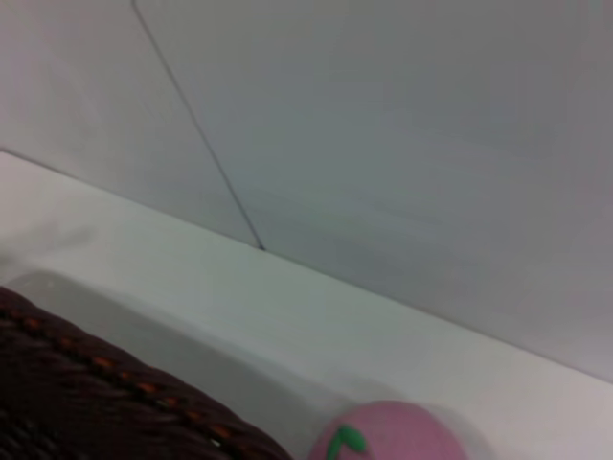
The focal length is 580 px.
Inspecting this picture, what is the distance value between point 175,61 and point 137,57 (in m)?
0.022

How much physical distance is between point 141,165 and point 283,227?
9.2cm

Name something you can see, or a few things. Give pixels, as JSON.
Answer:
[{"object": "pink peach", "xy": [397, 436]}]

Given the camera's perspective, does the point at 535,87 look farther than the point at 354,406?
No

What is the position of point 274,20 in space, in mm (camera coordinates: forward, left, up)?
(173, 11, 62)

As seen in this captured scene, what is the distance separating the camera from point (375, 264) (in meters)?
0.272

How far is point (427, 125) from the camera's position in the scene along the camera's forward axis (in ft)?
0.574

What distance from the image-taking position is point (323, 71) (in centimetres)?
18.0

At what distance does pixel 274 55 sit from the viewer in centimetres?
18.6

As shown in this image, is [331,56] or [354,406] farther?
[354,406]

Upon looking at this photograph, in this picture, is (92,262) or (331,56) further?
(92,262)

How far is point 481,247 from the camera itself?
0.216 meters

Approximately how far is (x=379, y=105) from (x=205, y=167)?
12.4cm

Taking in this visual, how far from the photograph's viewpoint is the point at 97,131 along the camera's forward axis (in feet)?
1.028

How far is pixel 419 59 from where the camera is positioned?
156 mm

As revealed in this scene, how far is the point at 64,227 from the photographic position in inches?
15.23

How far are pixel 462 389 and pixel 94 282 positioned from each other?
0.222 m

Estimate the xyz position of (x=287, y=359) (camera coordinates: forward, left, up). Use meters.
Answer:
(0.295, 0.013, -0.065)
